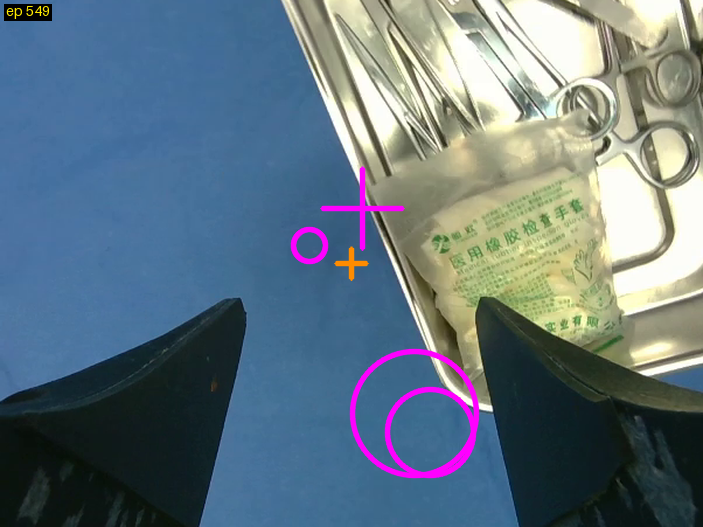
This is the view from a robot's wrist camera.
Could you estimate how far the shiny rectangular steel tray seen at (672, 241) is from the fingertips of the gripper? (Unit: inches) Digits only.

6.7

